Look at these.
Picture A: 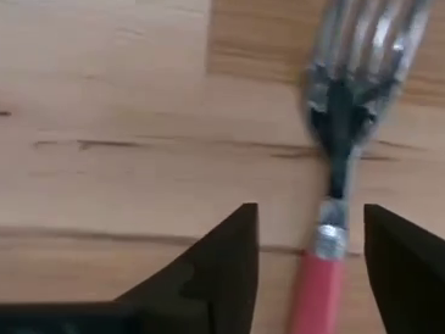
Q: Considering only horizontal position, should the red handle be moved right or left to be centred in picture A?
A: left
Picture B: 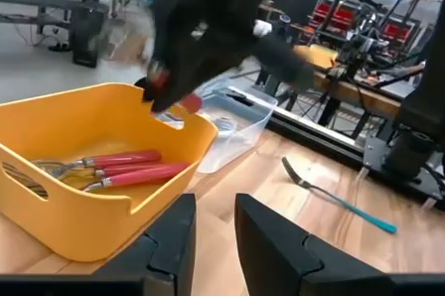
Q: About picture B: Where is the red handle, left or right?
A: left
